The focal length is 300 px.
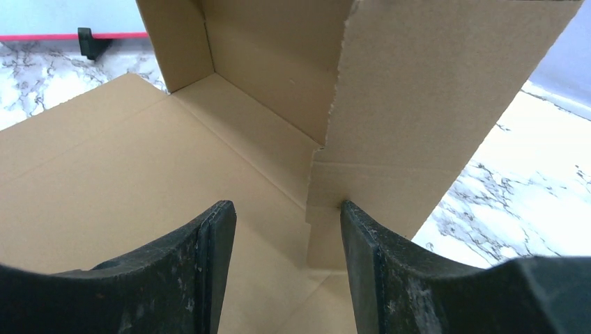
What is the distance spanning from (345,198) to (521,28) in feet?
0.30

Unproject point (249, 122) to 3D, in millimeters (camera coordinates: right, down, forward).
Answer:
(-48, -47, 308)

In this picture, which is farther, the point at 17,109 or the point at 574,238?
the point at 17,109

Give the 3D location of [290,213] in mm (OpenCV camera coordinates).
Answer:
(-5, 36, 247)

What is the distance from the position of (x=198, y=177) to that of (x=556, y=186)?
32.0 cm

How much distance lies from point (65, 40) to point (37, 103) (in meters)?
0.12

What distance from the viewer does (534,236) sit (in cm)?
23.9

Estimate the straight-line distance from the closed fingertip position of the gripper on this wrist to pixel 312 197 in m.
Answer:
0.01

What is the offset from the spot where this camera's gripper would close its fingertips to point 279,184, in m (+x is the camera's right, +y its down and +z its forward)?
(-0.010, -0.005, 0.115)

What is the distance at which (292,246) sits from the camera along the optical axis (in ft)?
0.76

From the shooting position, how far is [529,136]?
1.001 feet

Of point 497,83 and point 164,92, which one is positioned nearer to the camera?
point 497,83

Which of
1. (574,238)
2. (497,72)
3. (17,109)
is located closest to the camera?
(497,72)

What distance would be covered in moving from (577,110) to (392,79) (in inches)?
14.50

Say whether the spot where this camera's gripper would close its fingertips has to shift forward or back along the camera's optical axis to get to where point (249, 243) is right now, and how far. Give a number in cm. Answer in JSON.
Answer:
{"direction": "forward", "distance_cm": 8.2}

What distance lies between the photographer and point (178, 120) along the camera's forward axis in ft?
1.01

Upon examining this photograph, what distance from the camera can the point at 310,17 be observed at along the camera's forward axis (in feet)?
0.68

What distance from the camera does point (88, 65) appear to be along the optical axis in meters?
0.36

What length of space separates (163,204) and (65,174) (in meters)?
0.10

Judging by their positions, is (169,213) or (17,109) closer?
(169,213)

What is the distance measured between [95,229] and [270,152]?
0.510 feet

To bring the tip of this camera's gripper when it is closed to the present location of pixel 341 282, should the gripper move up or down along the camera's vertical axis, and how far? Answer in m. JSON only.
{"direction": "down", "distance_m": 0.062}

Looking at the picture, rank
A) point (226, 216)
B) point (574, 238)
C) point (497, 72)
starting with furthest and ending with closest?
1. point (574, 238)
2. point (226, 216)
3. point (497, 72)

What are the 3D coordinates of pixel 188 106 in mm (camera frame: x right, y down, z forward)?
(-116, -66, 320)

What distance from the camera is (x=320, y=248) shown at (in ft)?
0.61

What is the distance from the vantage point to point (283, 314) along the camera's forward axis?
201 mm

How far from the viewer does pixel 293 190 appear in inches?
10.28
